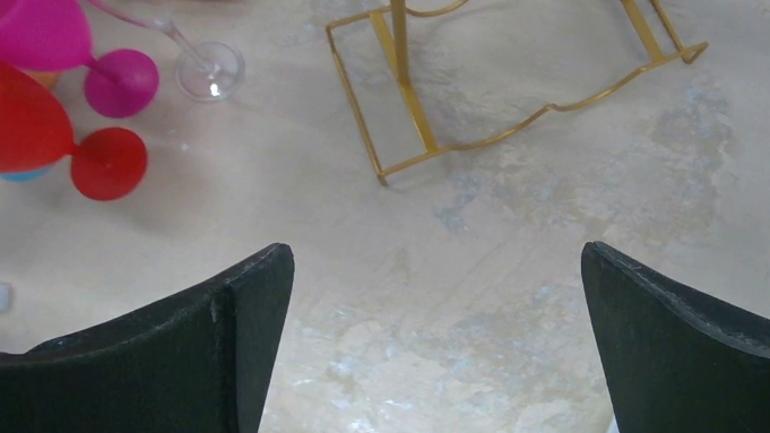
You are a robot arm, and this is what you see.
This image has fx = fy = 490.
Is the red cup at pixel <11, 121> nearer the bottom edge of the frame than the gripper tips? No
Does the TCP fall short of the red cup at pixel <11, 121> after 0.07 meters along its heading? Yes
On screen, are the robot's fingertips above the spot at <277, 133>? No
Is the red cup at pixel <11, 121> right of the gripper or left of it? left
